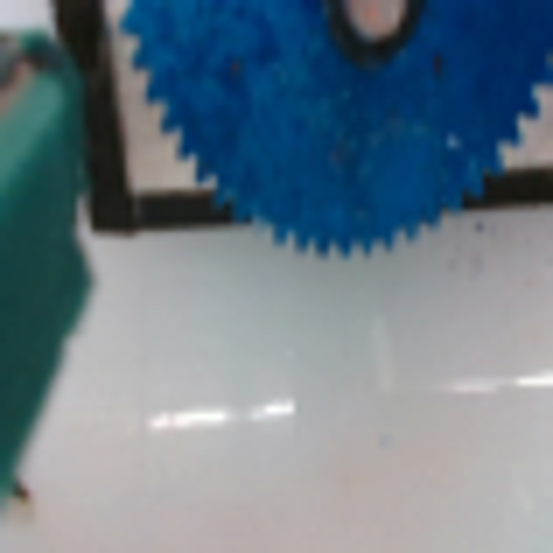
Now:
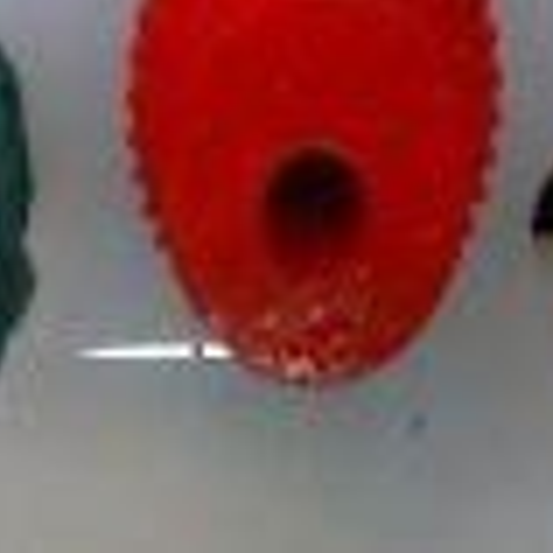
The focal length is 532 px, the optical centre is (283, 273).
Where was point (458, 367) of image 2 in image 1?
out of view
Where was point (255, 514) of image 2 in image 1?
[365, 459]
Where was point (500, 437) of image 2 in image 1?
out of view
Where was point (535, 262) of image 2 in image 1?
out of view
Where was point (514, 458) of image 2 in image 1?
out of view
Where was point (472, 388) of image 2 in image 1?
out of view
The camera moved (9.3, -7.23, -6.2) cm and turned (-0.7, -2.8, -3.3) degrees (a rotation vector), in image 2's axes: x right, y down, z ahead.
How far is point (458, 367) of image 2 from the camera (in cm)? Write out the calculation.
Same point in image 1: out of view, so can't triangulate
Estimated depth ~ 38.8 cm
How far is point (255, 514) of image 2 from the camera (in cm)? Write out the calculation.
Same point in image 1: (365, 459)
Lens distortion: too large to triangulate
Estimated depth ~ 42.7 cm
